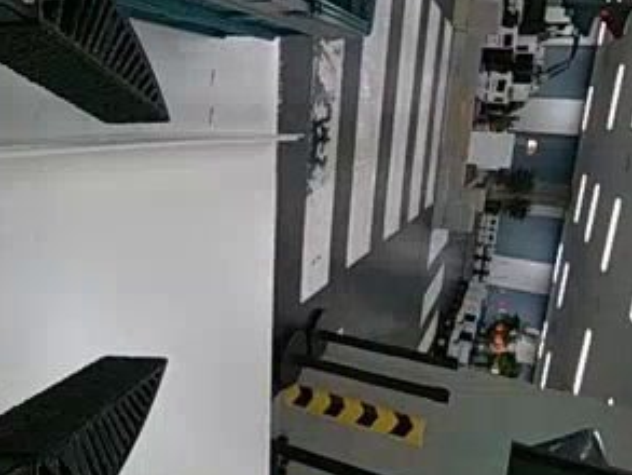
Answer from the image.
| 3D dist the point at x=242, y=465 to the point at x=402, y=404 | 7 ft |
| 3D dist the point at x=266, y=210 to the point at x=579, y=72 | 48 ft |
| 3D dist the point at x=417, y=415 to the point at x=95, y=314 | 8 ft |
